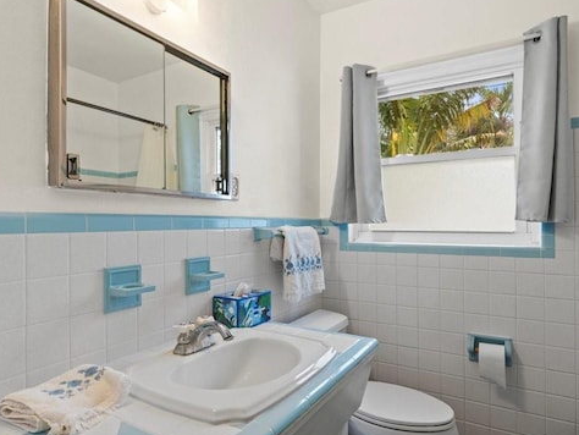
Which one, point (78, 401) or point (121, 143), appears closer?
point (78, 401)

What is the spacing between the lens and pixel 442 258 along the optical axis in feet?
6.70

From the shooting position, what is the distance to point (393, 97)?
2265 millimetres

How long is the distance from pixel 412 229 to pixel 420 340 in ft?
1.92

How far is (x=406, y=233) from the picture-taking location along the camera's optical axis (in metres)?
2.22

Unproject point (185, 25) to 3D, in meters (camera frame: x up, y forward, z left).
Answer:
(0.68, 1.37, 0.37)

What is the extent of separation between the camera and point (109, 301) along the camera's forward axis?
1063mm

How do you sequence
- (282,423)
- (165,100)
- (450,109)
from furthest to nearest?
(450,109) → (165,100) → (282,423)

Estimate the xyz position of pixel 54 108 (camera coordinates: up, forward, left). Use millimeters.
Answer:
(275, 947, 592)

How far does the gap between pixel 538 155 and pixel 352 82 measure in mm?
948

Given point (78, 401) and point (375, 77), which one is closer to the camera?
point (78, 401)

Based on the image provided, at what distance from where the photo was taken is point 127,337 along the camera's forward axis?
44.4 inches

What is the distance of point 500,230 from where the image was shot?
2.00 meters

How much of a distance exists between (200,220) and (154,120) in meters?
0.39

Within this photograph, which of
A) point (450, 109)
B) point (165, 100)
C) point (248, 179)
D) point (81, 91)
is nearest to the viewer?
point (81, 91)

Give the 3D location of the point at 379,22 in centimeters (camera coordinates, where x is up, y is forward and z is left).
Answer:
(108, 223, -49)

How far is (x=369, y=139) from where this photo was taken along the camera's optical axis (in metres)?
2.15

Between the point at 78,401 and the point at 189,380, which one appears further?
the point at 189,380

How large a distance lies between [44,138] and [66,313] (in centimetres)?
45

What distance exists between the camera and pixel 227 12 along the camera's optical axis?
1.61 m

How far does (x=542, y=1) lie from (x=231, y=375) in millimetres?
2093

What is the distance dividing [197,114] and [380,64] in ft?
4.06

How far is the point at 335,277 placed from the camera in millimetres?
2300
